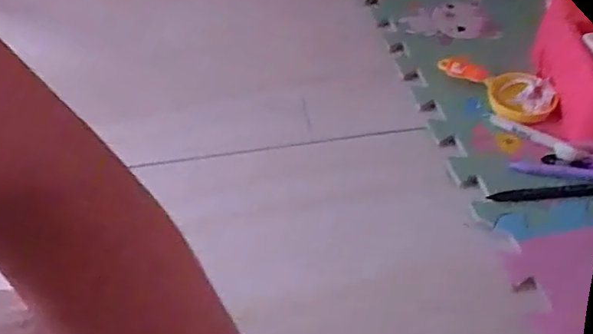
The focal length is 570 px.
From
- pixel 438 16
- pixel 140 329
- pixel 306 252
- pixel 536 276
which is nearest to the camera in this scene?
pixel 140 329

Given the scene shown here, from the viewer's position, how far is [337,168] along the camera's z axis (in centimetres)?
64.6

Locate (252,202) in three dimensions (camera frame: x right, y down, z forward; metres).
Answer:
(-0.048, 0.039, 0.627)

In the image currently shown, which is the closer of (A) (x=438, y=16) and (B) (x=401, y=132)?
(B) (x=401, y=132)

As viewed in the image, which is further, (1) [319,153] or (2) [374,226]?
(1) [319,153]

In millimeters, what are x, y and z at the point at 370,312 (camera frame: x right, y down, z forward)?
(68, 133, 525)

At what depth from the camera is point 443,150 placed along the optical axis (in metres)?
0.656

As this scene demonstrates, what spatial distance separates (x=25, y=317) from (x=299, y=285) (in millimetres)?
242

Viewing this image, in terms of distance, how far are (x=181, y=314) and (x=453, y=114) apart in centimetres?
50.0

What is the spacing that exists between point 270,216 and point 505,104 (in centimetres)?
31.2

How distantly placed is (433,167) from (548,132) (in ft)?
0.466

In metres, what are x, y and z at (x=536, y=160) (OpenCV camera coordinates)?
(0.261, -0.007, 0.619)

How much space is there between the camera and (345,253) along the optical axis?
0.573 metres

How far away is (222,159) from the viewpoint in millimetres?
666

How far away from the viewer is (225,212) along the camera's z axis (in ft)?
2.037

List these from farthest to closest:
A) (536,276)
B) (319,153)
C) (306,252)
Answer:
1. (319,153)
2. (306,252)
3. (536,276)

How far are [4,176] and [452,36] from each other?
2.366ft

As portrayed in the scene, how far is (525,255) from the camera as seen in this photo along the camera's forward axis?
53.8 cm

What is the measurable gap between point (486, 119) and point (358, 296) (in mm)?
274

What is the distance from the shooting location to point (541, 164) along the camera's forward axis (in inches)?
24.27

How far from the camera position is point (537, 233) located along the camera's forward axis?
0.550m

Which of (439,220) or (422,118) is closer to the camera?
(439,220)

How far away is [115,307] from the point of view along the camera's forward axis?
0.800 feet
